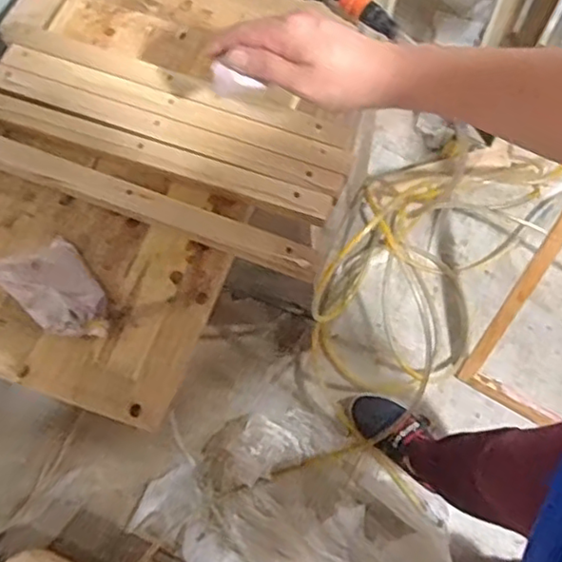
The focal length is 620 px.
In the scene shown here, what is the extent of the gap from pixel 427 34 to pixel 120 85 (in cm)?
113.8

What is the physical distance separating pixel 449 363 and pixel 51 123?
3.172ft

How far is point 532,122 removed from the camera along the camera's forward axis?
37.6cm

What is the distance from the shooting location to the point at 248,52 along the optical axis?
0.413 m

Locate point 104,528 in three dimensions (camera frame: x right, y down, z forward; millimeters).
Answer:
(-311, 439, 1231)

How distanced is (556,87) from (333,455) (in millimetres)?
1010

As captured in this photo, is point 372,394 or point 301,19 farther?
point 372,394

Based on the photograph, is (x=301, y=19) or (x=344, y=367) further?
(x=344, y=367)

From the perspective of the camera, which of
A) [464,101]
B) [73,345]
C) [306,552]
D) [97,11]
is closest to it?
[464,101]

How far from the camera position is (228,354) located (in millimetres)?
1288

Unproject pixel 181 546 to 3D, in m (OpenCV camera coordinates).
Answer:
(-0.170, 0.465, 1.200)

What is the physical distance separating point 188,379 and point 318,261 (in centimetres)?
83.5

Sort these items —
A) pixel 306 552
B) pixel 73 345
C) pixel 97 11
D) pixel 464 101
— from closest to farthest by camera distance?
pixel 464 101 < pixel 73 345 < pixel 97 11 < pixel 306 552

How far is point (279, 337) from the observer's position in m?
1.306

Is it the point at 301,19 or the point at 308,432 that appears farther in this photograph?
the point at 308,432

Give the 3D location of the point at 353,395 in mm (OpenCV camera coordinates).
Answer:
(147, 223, 1263)

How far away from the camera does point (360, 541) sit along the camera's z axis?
1188 millimetres

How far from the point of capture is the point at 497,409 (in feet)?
4.006

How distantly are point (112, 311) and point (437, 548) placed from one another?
0.891m

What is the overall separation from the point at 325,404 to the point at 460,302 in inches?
13.93

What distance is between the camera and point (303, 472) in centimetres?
124.6

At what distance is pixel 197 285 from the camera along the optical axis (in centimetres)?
49.5

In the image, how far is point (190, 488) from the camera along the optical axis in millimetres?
1240
